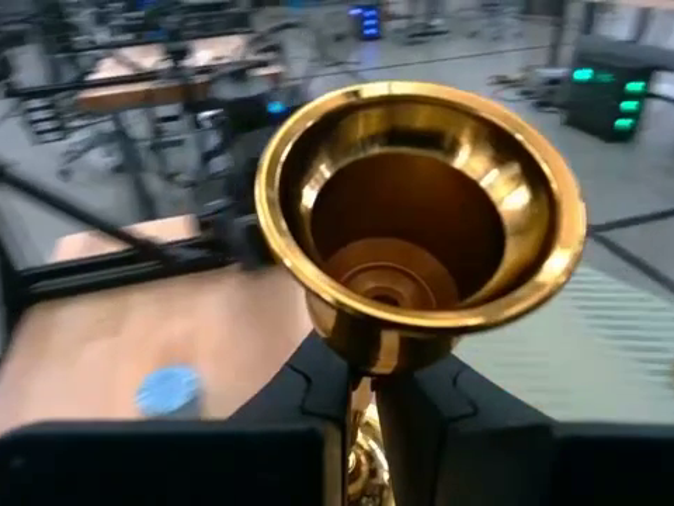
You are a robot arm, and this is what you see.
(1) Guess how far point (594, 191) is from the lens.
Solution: The z-distance from the camera to point (594, 191) is 102.3 inches.
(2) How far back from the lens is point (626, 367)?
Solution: The z-distance from the camera to point (626, 367) is 12.8 inches.
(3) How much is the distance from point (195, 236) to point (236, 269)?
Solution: Straight-line distance, point (195, 236) to point (236, 269): 5.2 inches.
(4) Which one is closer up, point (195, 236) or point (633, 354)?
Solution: Depth-wise, of point (195, 236) and point (633, 354), the nearer is point (633, 354).
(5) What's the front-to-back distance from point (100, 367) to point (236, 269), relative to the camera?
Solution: The extra depth of point (236, 269) over point (100, 367) is 6.2 inches.
